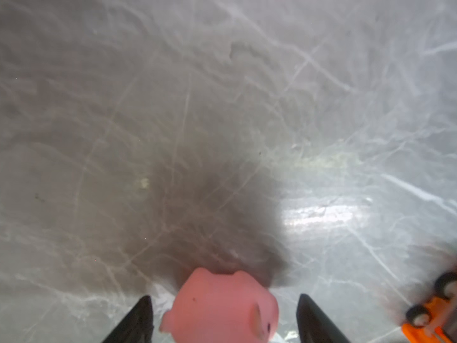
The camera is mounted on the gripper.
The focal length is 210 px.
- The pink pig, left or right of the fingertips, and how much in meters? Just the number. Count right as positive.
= -0.002
